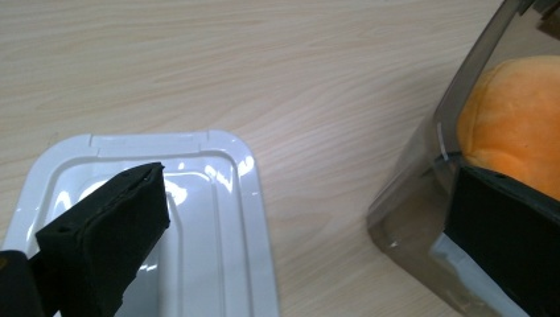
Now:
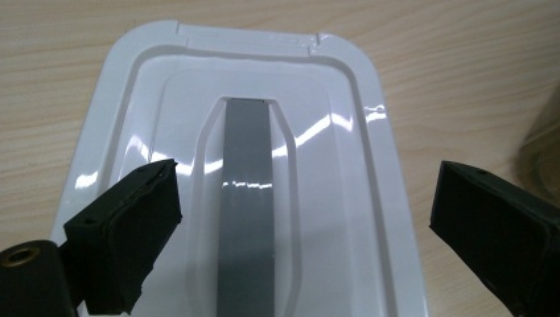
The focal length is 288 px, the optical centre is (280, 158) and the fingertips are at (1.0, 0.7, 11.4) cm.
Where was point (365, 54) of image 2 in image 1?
[245, 144]
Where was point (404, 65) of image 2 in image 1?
[285, 144]
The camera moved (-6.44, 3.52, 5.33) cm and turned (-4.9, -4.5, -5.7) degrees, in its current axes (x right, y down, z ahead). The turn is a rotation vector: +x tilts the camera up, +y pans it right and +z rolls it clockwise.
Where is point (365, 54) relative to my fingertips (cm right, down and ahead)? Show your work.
Match in image 1: (245, 144)
Lens distortion: small
Without the rotation = (245, 144) rotated by (4.9, 4.5, 5.7) degrees = (270, 117)
Disparity in x = 270 - 365 = -95 px
Pixels from centre = 270 - 280 = -10 px
Depth = (focal length * move right - pixels from centre * move ahead) / disparity = (288 * (-6.44) - (-10) * 5.33) / (-95) = (-1854.72 - (-53.3)) / (-95) = -1801.42 / (-95) = 19.0 cm
Right of the camera = (x - centre x) * depth / focal length = (365 - 280) * 19.0 / 288 = 5.6 cm
Down from the camera = (y - centre y) * depth / focal length = (54 - 158) * 19.0 / 288 = -6.9 cm
From the fingertips = (right, down, depth) - fingertips = (5.6, -6.9, 19.0) - (1.0, 0.7, 11.4) = (4.6, -7.6, 7.6) cm
Would closing now pinch that exact spot? no
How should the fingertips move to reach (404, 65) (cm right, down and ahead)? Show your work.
Match in image 1: (285, 144)
Lens distortion: small
Without the rotation = (285, 144) rotated by (4.9, 4.5, 5.7) degrees = (310, 121)
Disparity in x = 310 - 404 = -94 px
Pixels from centre = 310 - 280 = 30 px
Depth = (focal length * move right - pixels from centre * move ahead) / disparity = (288 * (-6.44) - 30 * 5.33) / (-94) = (-1854.72 - 159.9) / (-94) = -2014.62 / (-94) = 21.4 cm
Right of the camera = (x - centre x) * depth / focal length = (404 - 280) * 21.4 / 288 = 9.2 cm
Down from the camera = (y - centre y) * depth / focal length = (65 - 158) * 21.4 / 288 = -6.9 cm
From the fingertips = (right, down, depth) - fingertips = (9.2, -6.9, 21.4) - (1.0, 0.7, 11.4) = (8.2, -7.6, 10.0) cm
Would closing now pinch that exact spot? no
